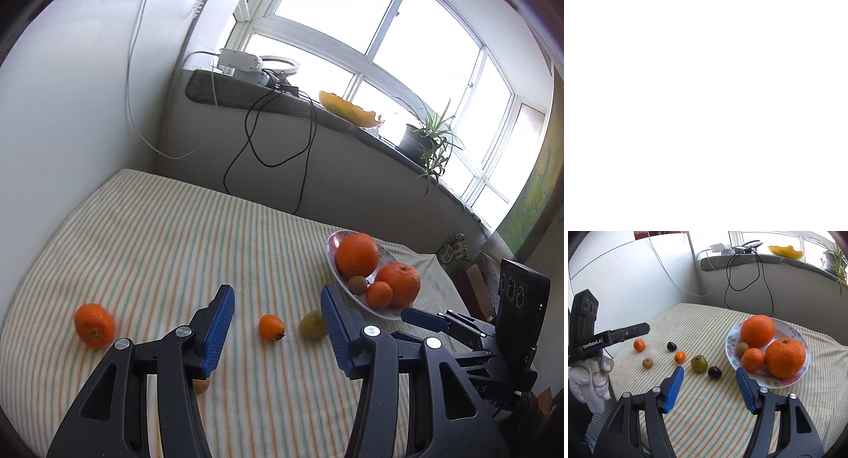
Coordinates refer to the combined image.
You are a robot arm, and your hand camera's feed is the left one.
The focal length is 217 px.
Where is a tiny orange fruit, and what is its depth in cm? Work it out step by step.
Position in the image: (270, 327)
Edges: (257, 327), (285, 327)
Size in the image = 285 - 257 = 28 px
Physical size: about 2.6 cm
Distance = focal length * physical size / size in the image = 217 * 2.6 / 28 = 20.2 cm
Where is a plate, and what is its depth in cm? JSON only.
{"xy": [331, 242], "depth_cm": 32.3}
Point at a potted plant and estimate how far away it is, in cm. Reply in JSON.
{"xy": [428, 141], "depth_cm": 49.4}
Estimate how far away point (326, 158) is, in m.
0.549
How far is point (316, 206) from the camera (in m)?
0.648
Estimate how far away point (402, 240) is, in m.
0.769
